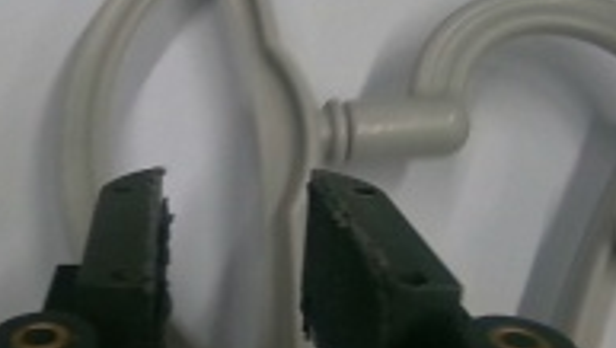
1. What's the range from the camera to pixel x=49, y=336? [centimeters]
7.0 centimeters
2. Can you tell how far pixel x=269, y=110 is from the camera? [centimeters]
16.7 centimeters
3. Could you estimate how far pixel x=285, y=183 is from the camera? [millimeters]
159 millimeters
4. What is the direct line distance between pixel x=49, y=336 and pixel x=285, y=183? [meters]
0.093 meters
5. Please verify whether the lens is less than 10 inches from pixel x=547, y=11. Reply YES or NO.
YES
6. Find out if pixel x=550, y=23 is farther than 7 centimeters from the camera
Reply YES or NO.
YES
